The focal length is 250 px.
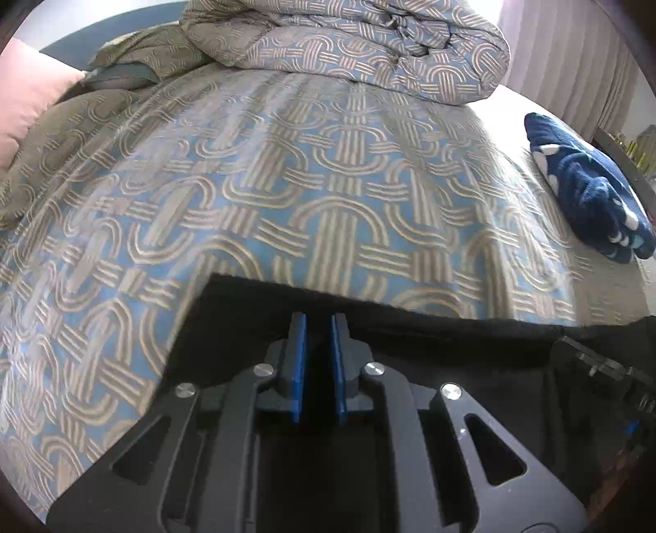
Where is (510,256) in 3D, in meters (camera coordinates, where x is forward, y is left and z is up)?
(0.148, -0.143, 0.003)

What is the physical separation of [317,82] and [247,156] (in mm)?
225

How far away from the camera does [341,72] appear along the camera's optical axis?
322 mm

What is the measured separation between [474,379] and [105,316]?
21.1cm

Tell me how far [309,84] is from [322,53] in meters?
0.09

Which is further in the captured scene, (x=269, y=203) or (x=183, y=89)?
(x=183, y=89)

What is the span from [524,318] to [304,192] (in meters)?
0.17

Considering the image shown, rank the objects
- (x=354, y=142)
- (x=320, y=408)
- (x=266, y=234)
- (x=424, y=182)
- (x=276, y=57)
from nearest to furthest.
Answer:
(x=320, y=408) → (x=266, y=234) → (x=424, y=182) → (x=354, y=142) → (x=276, y=57)

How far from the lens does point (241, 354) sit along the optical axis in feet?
0.33

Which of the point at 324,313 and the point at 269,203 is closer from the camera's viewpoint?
the point at 324,313

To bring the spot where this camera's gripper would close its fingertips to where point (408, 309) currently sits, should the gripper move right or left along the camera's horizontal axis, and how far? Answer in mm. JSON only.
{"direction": "right", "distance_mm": 47}

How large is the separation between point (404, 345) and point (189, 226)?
14.5cm

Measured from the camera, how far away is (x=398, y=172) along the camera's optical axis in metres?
0.18

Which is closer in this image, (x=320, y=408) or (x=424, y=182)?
(x=320, y=408)

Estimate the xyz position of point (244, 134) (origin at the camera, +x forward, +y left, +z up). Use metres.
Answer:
(0.211, 0.069, 0.120)

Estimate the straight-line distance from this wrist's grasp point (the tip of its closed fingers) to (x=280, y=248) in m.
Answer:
0.05

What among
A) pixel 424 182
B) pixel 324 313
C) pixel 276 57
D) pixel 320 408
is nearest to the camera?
pixel 320 408

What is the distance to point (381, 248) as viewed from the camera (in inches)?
5.69

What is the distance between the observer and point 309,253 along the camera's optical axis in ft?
0.47

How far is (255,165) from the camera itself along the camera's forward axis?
183mm

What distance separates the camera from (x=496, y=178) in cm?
20.5

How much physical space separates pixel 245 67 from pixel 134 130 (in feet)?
0.89

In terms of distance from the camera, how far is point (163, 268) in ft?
0.43

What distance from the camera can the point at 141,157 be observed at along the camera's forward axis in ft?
0.66

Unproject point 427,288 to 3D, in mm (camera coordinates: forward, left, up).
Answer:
(131, -61, -15)

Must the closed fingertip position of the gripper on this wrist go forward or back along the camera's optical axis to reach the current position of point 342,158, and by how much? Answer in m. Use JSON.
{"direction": "forward", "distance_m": 0.061}

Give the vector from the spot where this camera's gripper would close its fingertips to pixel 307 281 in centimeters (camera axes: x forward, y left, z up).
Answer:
(0.2, 0.5, 2.4)
